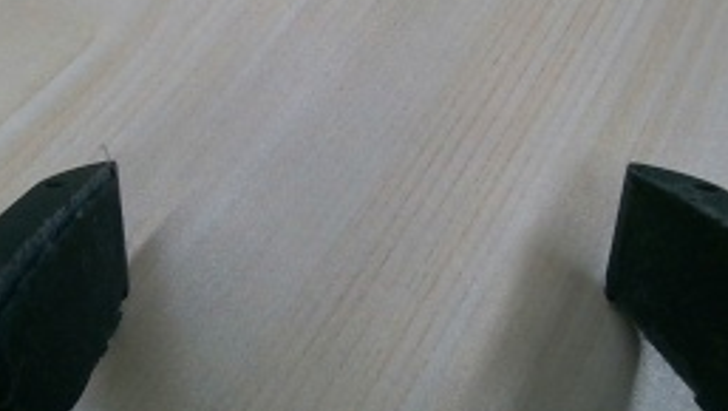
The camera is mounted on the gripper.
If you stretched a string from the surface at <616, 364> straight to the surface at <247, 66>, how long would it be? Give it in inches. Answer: Approx. 3.3 inches.
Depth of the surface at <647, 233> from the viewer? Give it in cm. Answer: Approx. 8.7 centimeters.
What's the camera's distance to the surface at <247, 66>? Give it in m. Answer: Approx. 0.121 meters.
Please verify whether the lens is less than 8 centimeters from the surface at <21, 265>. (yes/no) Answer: Yes.
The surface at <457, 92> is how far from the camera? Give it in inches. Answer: Approx. 4.8 inches.
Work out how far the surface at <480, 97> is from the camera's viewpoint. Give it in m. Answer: Approx. 0.122 meters.
